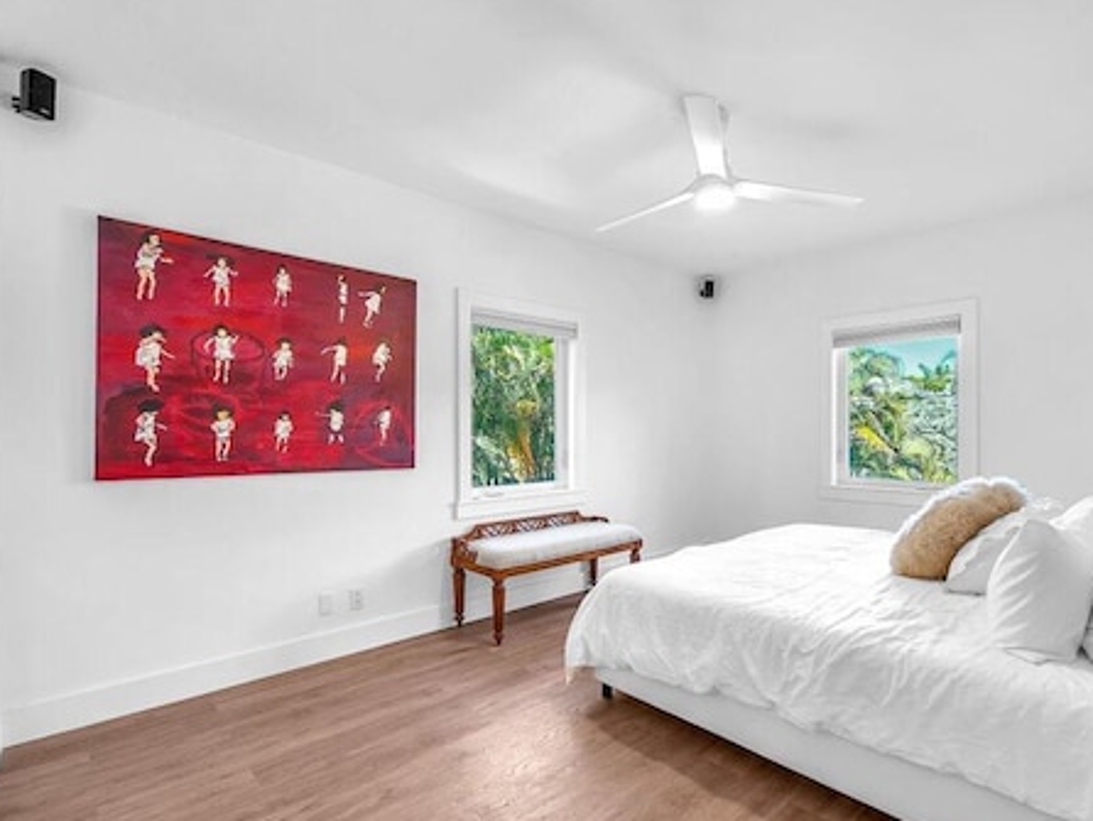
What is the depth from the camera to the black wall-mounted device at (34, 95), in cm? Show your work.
Opposite edges: (35, 67), (35, 119)
Actual span parallel to the image plane ≈ 18.7 cm
Apparent span = 119 - 67 = 52 px
Focal length ≈ 640 px
Depth = focal length · actual span / apparent span = 640 · 18.7 / 52 = 230.2 cm
